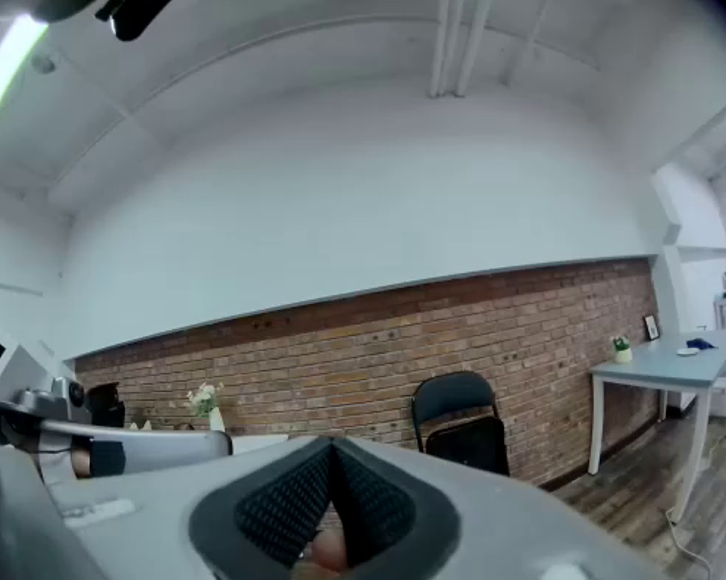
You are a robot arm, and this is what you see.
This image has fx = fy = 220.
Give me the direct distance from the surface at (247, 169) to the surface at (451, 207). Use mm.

1212 mm

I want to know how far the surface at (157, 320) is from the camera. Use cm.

101.6 cm

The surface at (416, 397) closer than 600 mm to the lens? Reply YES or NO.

NO

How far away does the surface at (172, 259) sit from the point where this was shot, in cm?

109.7 cm

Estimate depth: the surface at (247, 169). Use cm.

122.4 cm

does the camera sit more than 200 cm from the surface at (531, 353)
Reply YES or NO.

NO

